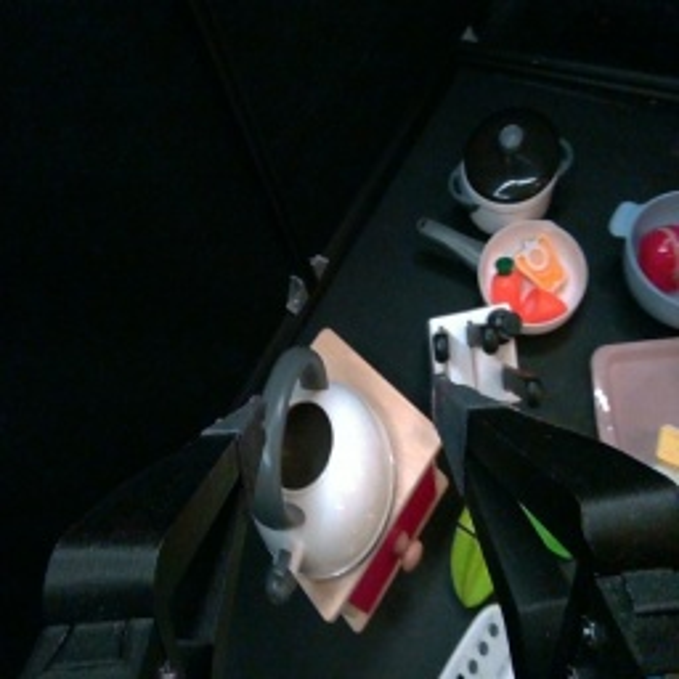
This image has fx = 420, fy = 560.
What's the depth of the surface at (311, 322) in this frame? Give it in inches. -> 23.0 inches
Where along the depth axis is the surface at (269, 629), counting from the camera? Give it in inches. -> 17.3 inches
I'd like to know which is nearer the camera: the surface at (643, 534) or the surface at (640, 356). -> The surface at (643, 534)
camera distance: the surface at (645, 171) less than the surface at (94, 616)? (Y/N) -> N
